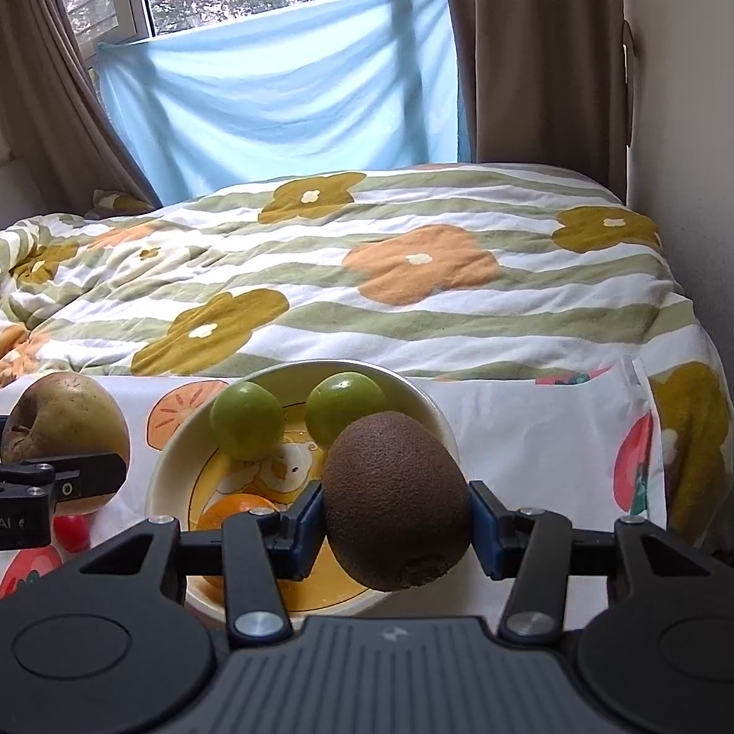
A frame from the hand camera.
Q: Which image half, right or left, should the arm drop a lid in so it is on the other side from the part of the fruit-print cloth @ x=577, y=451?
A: Left
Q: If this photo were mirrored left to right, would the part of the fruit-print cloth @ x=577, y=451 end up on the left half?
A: Yes
